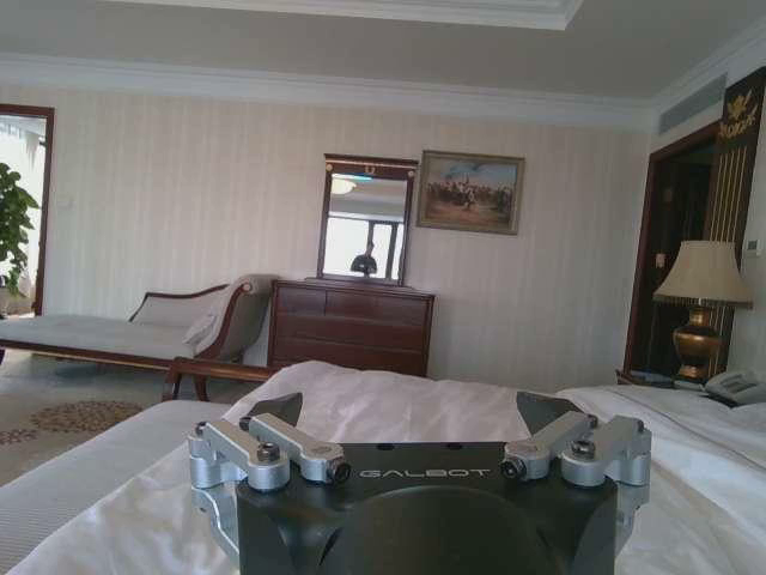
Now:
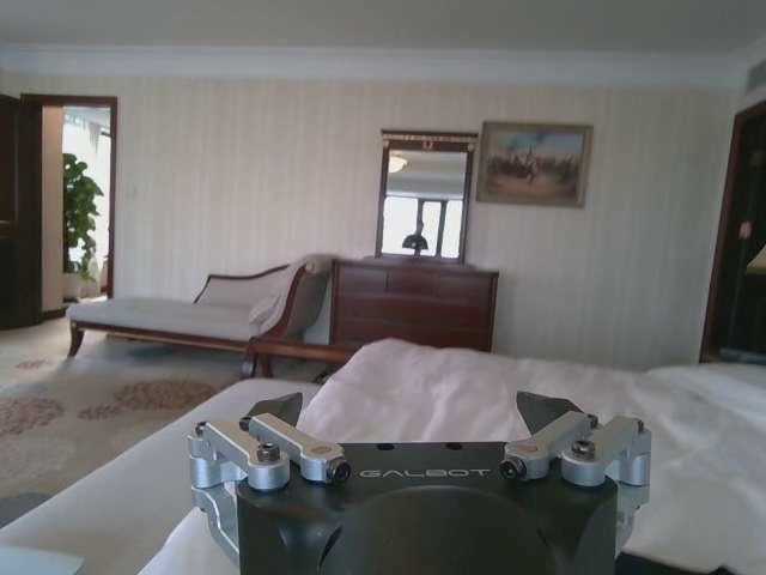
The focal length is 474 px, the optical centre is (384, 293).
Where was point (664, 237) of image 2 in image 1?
[590, 265]
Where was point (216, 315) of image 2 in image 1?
[150, 334]
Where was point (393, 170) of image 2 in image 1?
[339, 192]
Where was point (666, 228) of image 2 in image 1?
[591, 256]
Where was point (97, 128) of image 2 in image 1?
[35, 138]
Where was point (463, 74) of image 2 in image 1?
[405, 104]
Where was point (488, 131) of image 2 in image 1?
[428, 159]
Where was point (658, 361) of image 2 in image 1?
[586, 381]
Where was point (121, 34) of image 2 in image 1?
[59, 45]
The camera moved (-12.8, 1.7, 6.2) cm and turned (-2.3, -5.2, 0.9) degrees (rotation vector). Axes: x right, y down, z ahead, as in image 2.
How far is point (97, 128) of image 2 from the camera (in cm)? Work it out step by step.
Same point in image 1: (35, 138)
Lens distortion: small
Without the rotation = (35, 138) rotated by (2.3, 5.2, -0.9) degrees = (91, 132)
Shift in x = 91 − 97 = -6 px, too small to triangulate
Depth ≈ 423.1 cm
